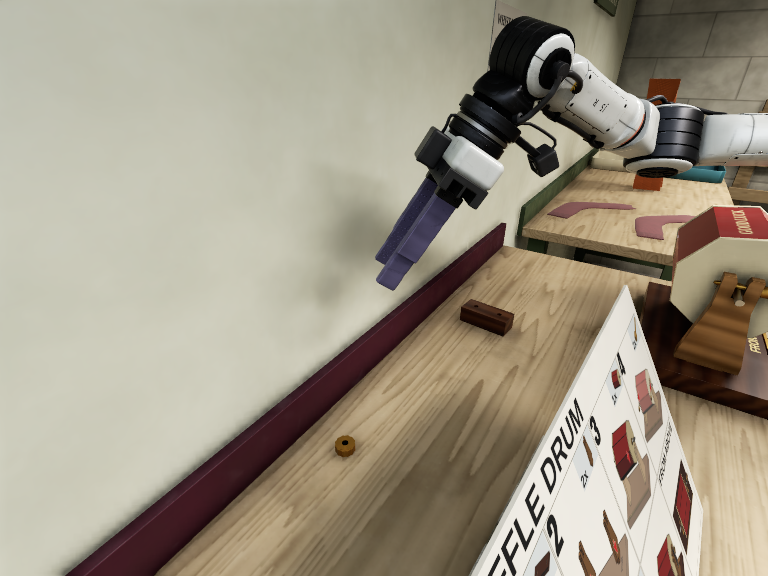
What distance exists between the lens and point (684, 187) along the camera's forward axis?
6.280 feet

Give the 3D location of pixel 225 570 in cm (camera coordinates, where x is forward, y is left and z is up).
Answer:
(43.5, 16.9, -30.2)

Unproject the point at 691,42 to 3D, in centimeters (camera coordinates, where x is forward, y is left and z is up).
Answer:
(233.3, -176.1, 140.6)

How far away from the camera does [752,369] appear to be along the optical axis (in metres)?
0.68

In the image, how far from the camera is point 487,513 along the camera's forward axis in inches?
19.42

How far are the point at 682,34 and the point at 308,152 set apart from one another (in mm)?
2892

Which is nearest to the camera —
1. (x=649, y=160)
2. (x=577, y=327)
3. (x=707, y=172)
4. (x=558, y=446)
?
(x=558, y=446)

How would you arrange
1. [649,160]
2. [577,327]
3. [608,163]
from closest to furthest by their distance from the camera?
[649,160]
[577,327]
[608,163]

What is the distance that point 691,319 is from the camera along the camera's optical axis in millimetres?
697

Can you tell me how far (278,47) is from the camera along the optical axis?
41.4 cm

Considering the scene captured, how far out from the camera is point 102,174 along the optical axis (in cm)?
31.2

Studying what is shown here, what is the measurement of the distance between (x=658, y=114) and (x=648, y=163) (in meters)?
0.06

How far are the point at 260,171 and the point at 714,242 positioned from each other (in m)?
0.68

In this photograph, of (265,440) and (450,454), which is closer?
(265,440)

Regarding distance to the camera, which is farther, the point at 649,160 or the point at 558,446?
the point at 649,160

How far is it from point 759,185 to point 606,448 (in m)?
3.01

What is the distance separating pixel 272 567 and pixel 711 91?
3.15 metres

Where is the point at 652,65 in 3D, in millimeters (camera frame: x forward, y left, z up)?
(2465, -1625, 1346)

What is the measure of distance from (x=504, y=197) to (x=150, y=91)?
104.3cm

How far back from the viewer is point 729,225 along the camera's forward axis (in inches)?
26.85

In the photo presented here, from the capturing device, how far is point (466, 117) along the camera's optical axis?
15.83 inches

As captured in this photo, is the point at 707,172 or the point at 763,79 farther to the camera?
the point at 763,79

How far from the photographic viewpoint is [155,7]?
0.31m
